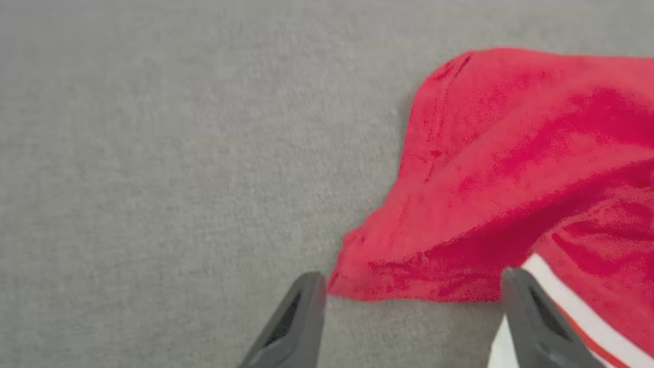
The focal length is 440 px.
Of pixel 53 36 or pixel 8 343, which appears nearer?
pixel 8 343

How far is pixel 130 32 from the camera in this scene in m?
0.304

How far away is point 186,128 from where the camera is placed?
0.832 ft

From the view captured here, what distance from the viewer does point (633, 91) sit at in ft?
0.707

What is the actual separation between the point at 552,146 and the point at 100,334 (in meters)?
0.222

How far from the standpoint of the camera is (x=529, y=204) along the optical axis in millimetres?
192

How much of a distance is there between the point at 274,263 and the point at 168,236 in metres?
0.050

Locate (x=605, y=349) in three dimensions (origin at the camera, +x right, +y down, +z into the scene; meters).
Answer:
(0.104, 0.062, 0.146)

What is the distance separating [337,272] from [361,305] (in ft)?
0.059

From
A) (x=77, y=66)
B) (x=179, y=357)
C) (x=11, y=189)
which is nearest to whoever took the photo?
(x=179, y=357)

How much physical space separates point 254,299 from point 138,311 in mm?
47

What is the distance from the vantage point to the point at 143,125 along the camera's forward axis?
256 millimetres

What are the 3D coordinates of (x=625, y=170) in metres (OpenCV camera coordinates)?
(0.144, -0.008, 0.193)

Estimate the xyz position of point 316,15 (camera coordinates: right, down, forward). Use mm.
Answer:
(-6, -113, 312)

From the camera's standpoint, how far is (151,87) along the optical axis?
274mm

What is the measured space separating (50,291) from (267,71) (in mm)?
156

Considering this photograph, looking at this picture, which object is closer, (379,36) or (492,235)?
(492,235)

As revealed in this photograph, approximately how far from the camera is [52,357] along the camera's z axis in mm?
189

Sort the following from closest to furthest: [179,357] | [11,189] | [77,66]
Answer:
[179,357]
[11,189]
[77,66]

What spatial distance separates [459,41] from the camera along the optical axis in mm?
294

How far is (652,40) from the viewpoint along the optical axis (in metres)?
0.302

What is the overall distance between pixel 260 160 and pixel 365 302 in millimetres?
93

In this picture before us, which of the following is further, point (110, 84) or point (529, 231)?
point (110, 84)
